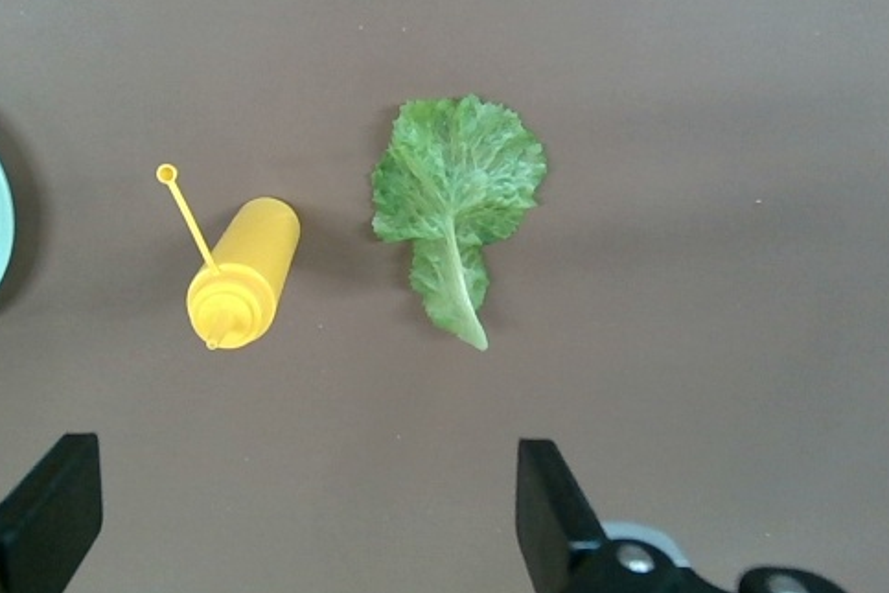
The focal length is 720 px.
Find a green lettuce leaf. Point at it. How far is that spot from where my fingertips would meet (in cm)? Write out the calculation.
Where the fingertips would meet: at (314, 455), depth ~ 16.4 cm
Green lettuce leaf: at (461, 170), depth ~ 48.3 cm
Ahead = object depth - fingertip depth = 48.3 - 16.4 = 31.9 cm
Right of the fingertips ~ 7.8 cm
Down from the fingertips ~ -7.7 cm
Distance = sqrt(ahead**2 + right**2 + down**2) = sqrt(31.9**2 + 7.8**2 + (-7.7)**2) = 33.7 cm
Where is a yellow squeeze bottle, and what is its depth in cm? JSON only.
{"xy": [232, 299], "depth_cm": 36.2}
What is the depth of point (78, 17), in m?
0.478
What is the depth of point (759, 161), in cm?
49.3
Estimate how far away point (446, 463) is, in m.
0.559
